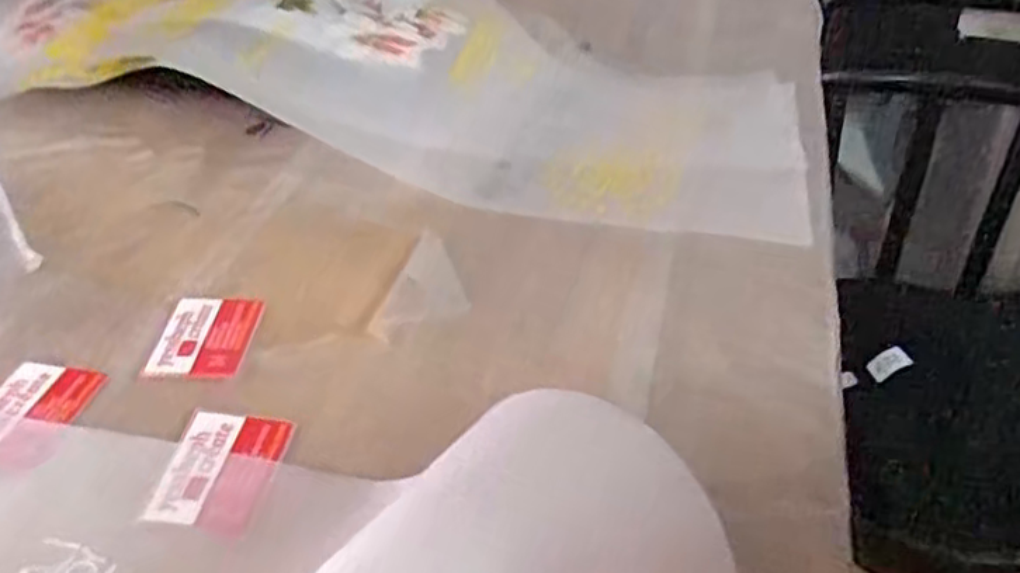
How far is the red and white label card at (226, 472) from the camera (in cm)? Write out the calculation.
Edges: (139, 518), (293, 425)
True size ≈ 6.5 cm
Size in the image = √((293 − 139)² + (518 − 425)²) = 180 px
Focal length ≈ 910 px
Depth = focal length × true size ÷ size in the image = 910 × 6.5 ÷ 180 = 32.9 cm
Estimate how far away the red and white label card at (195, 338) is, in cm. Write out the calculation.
Edges: (141, 374), (262, 302)
True size ≈ 5.9 cm
Size in the image = √((262 − 141)² + (374 − 302)²) = 141 px
Depth = focal length × true size ÷ size in the image = 910 × 5.9 ÷ 141 = 38.1 cm
